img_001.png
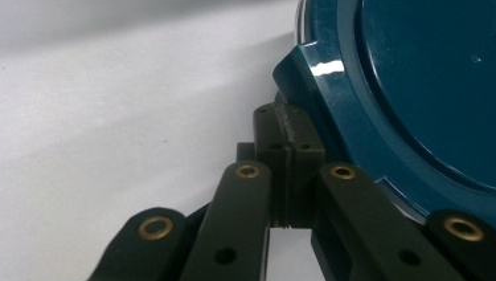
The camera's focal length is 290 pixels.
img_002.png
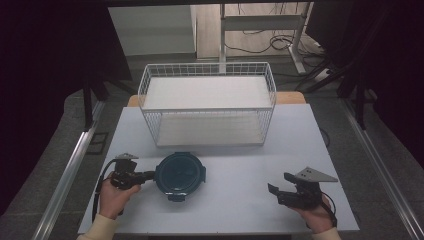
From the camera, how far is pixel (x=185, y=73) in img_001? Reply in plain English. The distance between the lens and pixel (x=185, y=73) in img_001 is 15.2 cm.
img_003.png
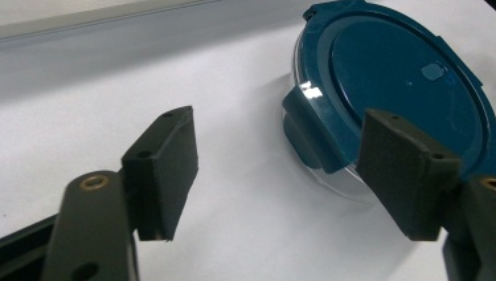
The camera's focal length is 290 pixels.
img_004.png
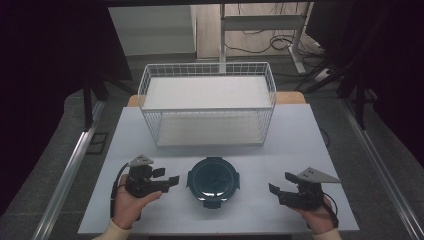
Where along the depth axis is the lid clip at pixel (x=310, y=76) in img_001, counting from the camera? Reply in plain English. The depth at the lid clip at pixel (x=310, y=76) in img_001 is 9.5 cm.
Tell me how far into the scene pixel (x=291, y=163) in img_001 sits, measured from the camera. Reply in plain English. Pixel (x=291, y=163) in img_001 appears at a camera distance of 8.2 cm.
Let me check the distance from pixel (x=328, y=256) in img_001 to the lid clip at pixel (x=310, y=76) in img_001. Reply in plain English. From pixel (x=328, y=256) in img_001 to the lid clip at pixel (x=310, y=76) in img_001 it is 5.5 cm.
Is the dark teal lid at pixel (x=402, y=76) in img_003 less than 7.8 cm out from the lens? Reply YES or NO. NO
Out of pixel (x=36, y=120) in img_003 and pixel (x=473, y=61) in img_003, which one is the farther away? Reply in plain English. Out of pixel (x=36, y=120) in img_003 and pixel (x=473, y=61) in img_003, the one further from the camera is pixel (x=473, y=61) in img_003.
